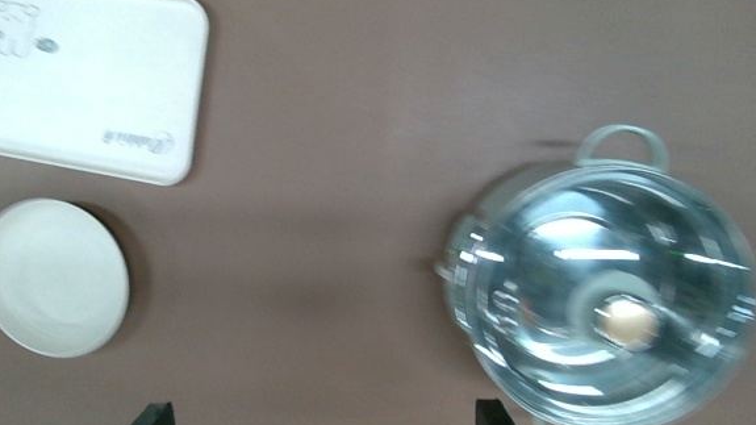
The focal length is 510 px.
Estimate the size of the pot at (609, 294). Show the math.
True size ≈ 27.8 cm
Opposite edges: (533, 166), (680, 417)
Apparent size = √((680 − 533)² + (417 − 166)²) = 291 px
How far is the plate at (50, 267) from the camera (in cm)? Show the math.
True size ≈ 19.9 cm
Opposite edges: (52, 200), (52, 355)
Apparent size = 355 − 200 = 155 px
Distance from the camera = focal length × true size ÷ apparent size = 510 × 19.9 ÷ 155 = 65.5 cm
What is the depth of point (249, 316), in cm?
62.8
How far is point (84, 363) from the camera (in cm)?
66.5
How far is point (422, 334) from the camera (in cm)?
60.4
